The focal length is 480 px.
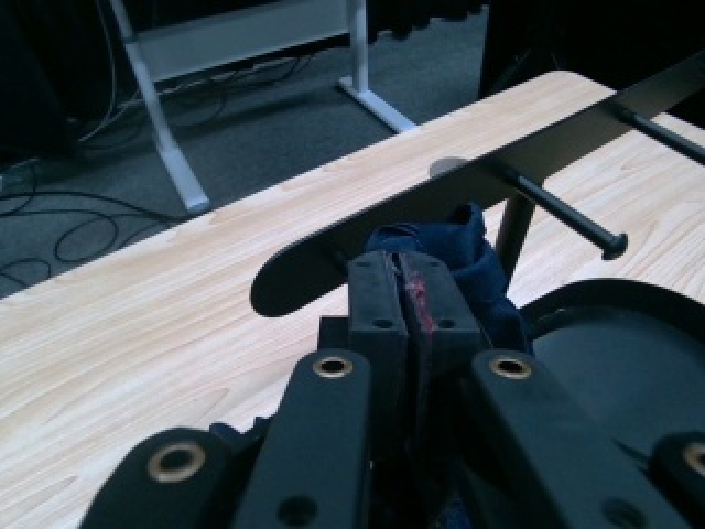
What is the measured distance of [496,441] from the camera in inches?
2.40

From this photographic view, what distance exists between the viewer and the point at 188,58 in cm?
140.8

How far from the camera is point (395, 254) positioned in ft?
0.37

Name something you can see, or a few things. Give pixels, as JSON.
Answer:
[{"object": "dark blue cloth", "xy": [452, 258]}]

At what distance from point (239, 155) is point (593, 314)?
4.495 feet

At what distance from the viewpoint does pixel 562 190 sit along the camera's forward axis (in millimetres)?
429

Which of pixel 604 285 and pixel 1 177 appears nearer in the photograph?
pixel 604 285

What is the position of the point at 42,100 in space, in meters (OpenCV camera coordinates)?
(-0.805, -0.427, 1.215)

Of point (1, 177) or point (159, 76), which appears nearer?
point (159, 76)

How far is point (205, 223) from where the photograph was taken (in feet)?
1.36

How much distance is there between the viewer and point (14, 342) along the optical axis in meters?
0.34

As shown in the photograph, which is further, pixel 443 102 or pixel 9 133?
pixel 443 102

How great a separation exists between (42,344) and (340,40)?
189.8 cm

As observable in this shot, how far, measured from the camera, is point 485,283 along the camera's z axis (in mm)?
123

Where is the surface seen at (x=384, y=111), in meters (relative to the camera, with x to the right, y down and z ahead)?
(0.110, -0.530, 1.650)

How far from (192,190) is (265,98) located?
589 millimetres

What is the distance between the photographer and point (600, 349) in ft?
1.04

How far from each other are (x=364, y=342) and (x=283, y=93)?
6.109 feet
